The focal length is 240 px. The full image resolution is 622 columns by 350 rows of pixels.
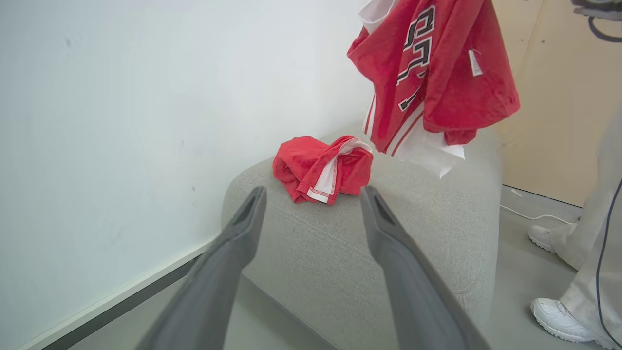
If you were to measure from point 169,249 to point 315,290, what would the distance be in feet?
1.369

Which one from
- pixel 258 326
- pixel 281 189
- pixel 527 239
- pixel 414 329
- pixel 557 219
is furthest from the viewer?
pixel 557 219

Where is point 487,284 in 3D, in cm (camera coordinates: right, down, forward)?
(27.5, 17.1, 34.5)

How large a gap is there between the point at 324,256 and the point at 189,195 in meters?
0.400

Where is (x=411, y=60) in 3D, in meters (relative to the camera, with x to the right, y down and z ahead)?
(0.108, -0.124, 0.253)

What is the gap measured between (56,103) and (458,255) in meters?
0.681

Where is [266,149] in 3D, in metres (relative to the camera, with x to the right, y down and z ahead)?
(-0.141, -0.082, 0.765)

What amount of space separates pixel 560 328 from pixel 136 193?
1.081 m

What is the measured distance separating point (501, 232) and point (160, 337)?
122.6 centimetres

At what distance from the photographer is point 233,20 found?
1.797ft

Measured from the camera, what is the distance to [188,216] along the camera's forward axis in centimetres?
60.8

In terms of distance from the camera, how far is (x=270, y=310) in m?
0.575

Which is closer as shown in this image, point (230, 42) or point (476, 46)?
point (476, 46)

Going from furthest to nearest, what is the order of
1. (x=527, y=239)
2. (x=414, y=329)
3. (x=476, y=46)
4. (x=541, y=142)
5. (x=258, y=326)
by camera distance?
1. (x=541, y=142)
2. (x=527, y=239)
3. (x=258, y=326)
4. (x=476, y=46)
5. (x=414, y=329)

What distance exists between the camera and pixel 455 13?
0.724 ft

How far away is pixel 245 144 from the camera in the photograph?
690mm

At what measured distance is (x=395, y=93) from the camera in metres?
0.274

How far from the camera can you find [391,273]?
0.260 feet

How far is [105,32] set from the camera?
15.08 inches

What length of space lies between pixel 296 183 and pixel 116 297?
493 mm

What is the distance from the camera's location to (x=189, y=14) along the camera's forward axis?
47.5cm

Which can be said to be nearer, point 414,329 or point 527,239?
point 414,329

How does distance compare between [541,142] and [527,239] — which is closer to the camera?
[527,239]
